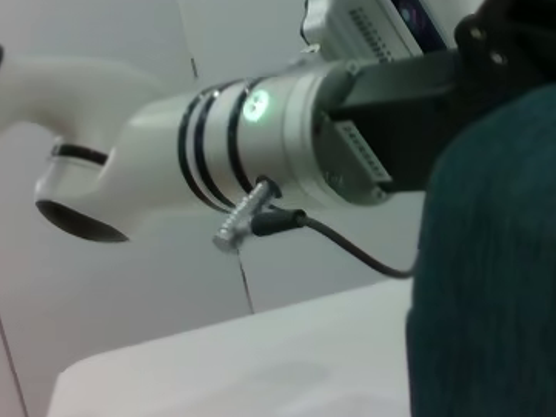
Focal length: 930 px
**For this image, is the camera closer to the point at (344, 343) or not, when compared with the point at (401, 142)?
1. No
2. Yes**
1

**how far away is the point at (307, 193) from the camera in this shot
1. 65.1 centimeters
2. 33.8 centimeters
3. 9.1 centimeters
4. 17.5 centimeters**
2

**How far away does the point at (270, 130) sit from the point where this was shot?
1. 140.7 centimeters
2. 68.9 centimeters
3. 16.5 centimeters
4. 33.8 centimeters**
4

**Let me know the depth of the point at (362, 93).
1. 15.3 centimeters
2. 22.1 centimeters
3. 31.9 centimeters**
3

